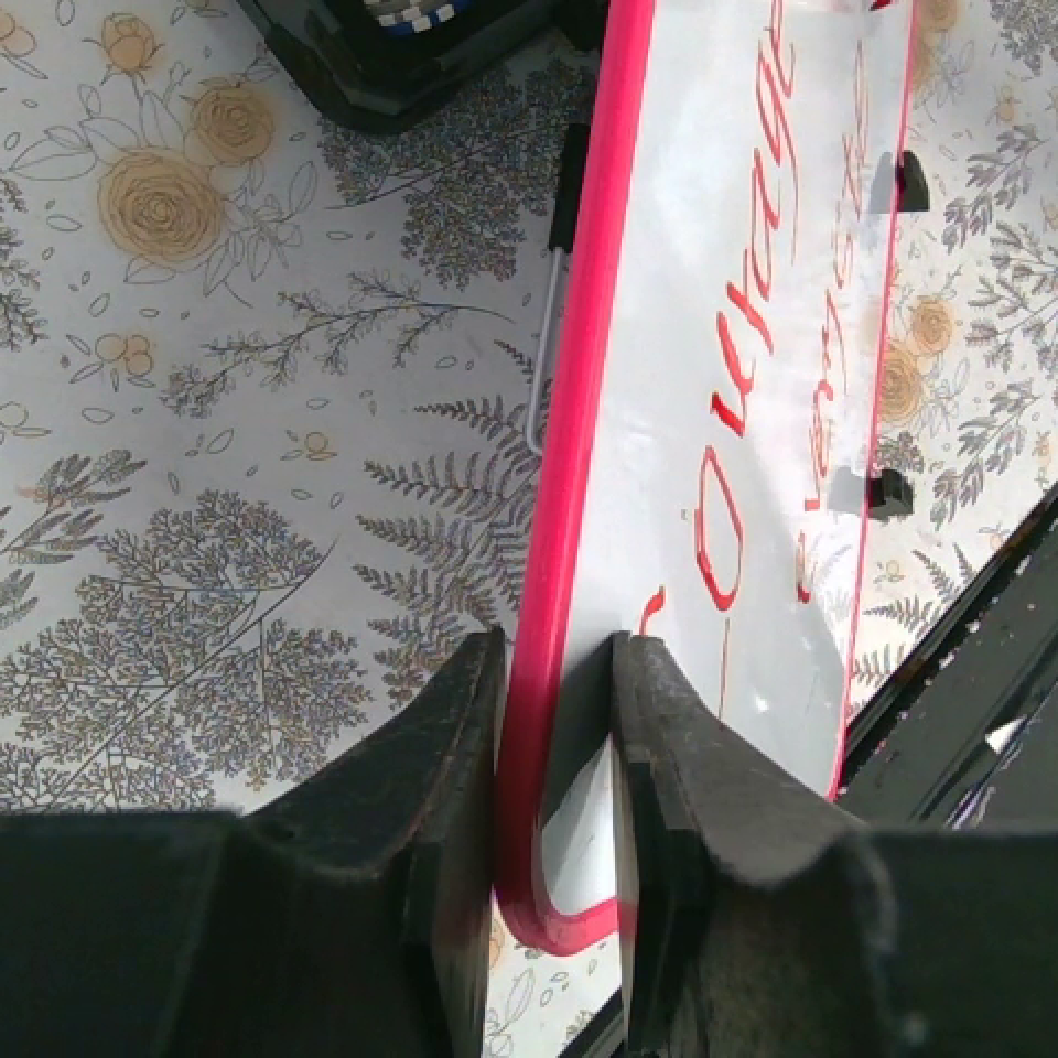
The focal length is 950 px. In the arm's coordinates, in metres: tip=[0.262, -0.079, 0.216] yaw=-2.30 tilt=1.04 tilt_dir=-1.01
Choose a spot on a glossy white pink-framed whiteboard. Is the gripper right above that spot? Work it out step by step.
Glossy white pink-framed whiteboard: at (704, 523)
Spot straight below the gripper: (567, 658)
Gap right in the picture ≈ 0.037 m
Gap up in the picture ≈ 0.025 m
Picture right, in the arm's axes = (cos(yaw), sin(yaw)) = (cos(-2.30), sin(-2.30)) = (-0.666, -0.746)
Picture up, in the arm's axes = (-sin(yaw), cos(yaw)) = (0.746, -0.666)
Move = gap right · picture right + gap up · picture up = 0.037 · (-0.666, -0.746) + 0.025 · (0.746, -0.666) = (-0.006, -0.044) m
New position = tip + move = (0.262, -0.079) + (-0.006, -0.044) = (0.256, -0.123) m
Distance to move = √((-0.006)² + (-0.044)²) = 0.044 m
Lined up (within 0.02 m)? 0.044 ≥ 0.02, so no
